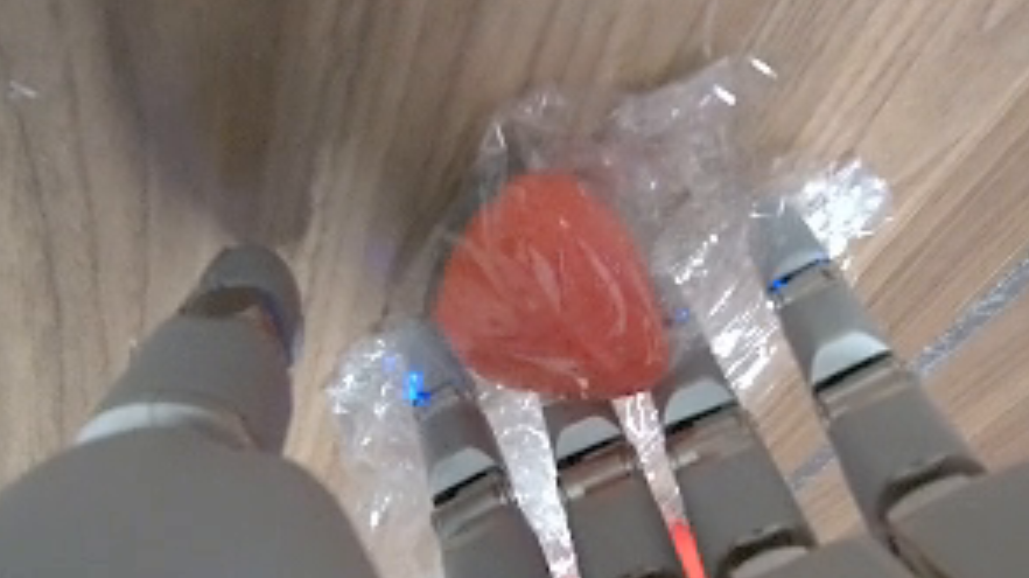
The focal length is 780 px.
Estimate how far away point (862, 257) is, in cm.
22.4
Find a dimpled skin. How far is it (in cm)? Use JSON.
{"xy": [544, 310], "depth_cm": 13.4}
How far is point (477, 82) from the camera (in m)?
0.14
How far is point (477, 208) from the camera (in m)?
0.16
